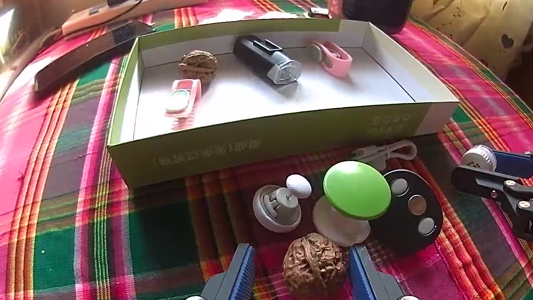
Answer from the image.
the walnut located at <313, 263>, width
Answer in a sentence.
The walnut located at <313, 263> measures 2.6 centimeters across.

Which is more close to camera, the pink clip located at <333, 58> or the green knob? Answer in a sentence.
Comparing how far the pink clip located at <333, 58> and the green knob are from the camera, the nearer is the green knob.

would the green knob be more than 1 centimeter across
yes

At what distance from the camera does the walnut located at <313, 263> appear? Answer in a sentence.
Along the camera's viewing axis, the walnut located at <313, 263> is 10.5 centimeters out.

